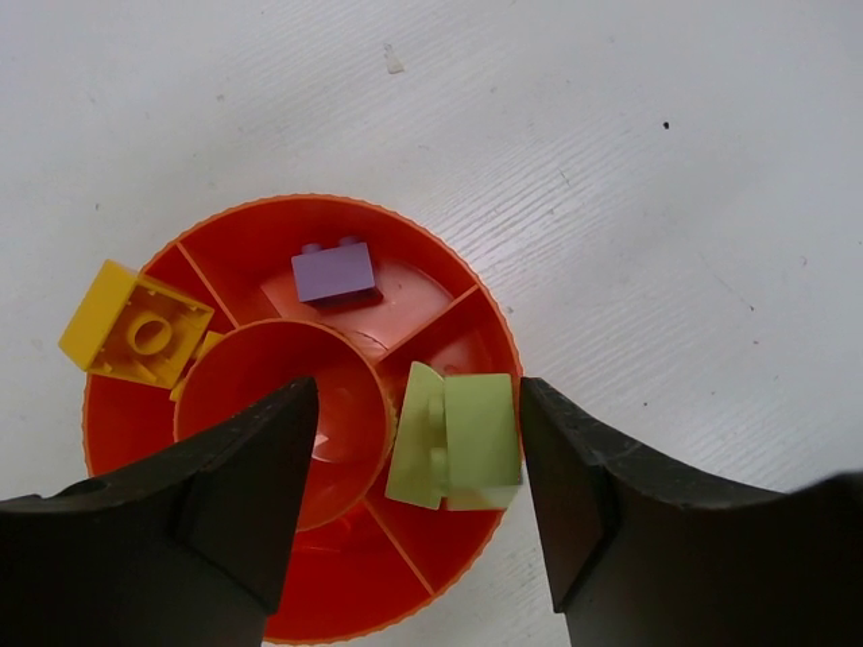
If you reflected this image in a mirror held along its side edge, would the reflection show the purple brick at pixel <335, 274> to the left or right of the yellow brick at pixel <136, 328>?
Left
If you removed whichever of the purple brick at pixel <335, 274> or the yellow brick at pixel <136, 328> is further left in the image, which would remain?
The purple brick
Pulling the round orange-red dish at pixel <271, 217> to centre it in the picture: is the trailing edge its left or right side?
Left
